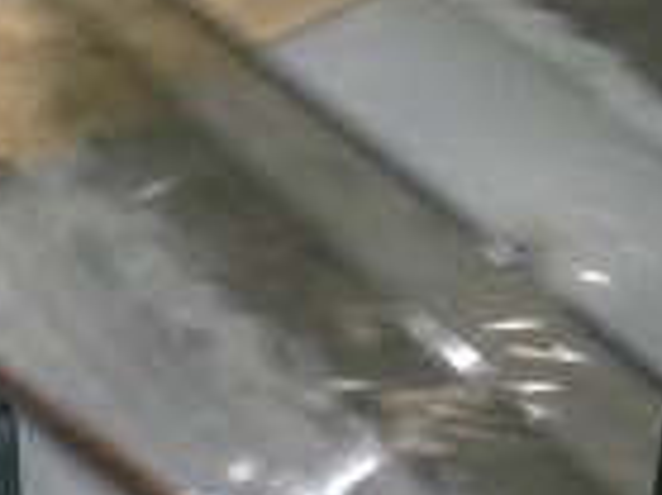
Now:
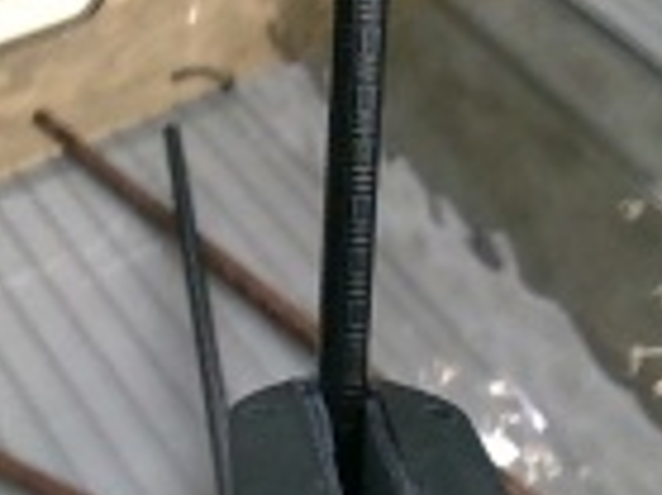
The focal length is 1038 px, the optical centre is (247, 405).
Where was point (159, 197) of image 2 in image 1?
out of view
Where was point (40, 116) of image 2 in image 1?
out of view
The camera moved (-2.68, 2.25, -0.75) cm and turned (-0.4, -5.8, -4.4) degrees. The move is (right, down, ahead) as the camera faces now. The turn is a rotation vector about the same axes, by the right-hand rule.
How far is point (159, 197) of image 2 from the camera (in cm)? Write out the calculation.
In image 1: out of view, so can't triangulate
Depth by eye ≈ 27.6 cm
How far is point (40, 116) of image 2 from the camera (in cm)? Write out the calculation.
In image 1: out of view, so can't triangulate
Depth by eye ≈ 27.9 cm
